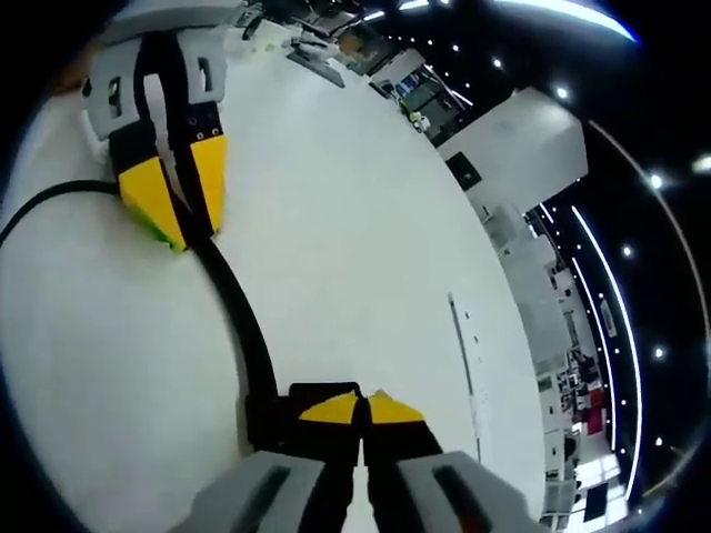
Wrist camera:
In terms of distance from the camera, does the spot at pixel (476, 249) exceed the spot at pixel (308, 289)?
Yep.

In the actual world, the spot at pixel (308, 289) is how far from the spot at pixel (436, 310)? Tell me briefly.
Around 15 cm, point to point.

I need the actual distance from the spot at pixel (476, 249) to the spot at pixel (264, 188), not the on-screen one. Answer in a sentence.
I get 53 cm.

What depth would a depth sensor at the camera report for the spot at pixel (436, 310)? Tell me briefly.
Depth: 24 cm.

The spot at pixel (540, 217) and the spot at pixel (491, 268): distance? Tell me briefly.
Best guess: 570 cm.

